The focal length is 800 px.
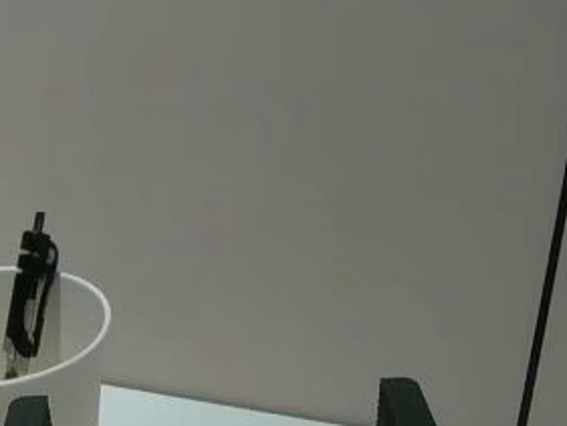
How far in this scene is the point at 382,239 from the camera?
1.266 ft

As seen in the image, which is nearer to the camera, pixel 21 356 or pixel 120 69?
pixel 21 356

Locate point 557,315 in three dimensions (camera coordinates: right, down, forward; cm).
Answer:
(12.6, 4.7, 38.5)

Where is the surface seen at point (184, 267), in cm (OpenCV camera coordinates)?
(-5.2, 2.8, 41.1)

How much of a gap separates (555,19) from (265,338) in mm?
206

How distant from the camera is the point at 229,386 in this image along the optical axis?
1.424 ft

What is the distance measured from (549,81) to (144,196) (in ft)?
0.643

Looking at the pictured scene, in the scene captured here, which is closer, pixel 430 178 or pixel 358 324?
pixel 430 178

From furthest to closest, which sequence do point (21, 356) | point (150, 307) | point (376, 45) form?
point (150, 307) > point (376, 45) > point (21, 356)

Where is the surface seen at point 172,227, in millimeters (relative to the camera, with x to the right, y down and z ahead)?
(-57, 7, 403)

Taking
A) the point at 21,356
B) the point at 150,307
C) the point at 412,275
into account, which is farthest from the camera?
the point at 150,307

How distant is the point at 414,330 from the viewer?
15.80 inches

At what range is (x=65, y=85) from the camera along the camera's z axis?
0.384 metres

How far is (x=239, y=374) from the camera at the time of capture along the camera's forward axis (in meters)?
0.430

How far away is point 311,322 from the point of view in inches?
16.14

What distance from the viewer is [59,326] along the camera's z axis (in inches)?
12.63

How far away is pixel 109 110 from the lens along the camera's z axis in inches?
15.17

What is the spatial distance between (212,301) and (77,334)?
10.8 cm

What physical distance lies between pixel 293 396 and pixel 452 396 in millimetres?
81

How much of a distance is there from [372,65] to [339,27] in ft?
0.073

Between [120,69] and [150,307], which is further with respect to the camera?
[150,307]

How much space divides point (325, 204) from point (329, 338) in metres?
0.073

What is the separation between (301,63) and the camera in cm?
36.0
